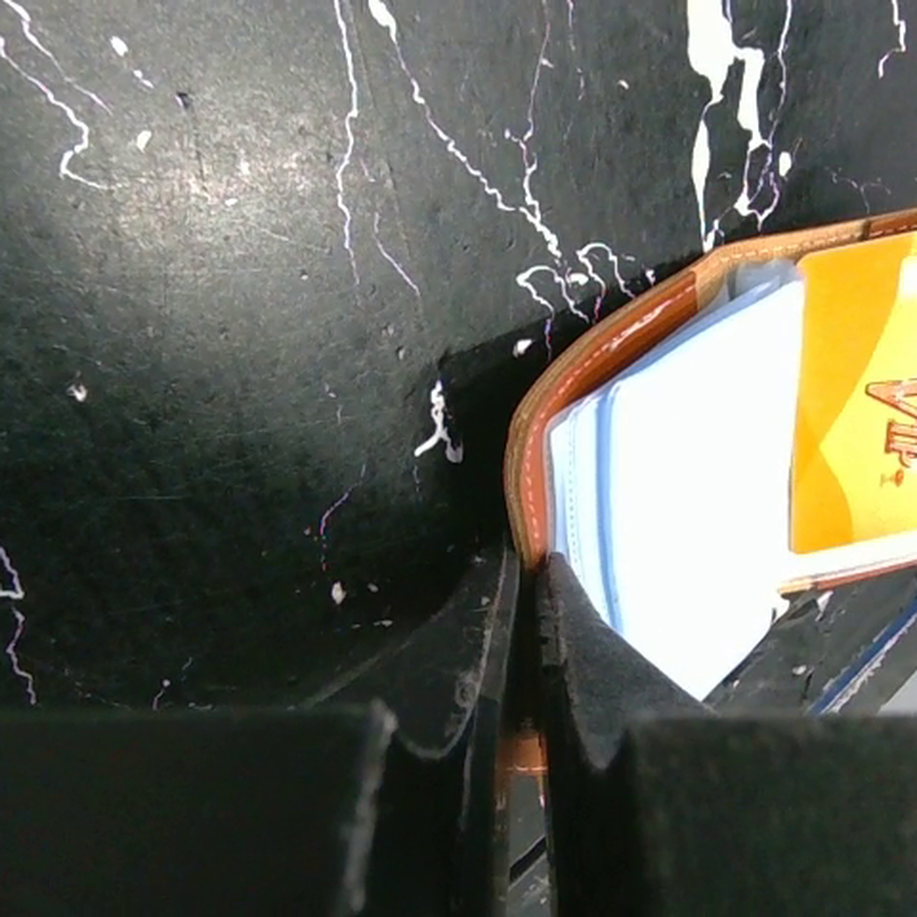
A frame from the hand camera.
Q: right of the claw: the orange-gold credit card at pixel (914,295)? (Y/N)
A: Y
Q: What is the projected distance from the fingertips to the orange-gold credit card along the approach direction (inches)? Just the number.
A: 2.1
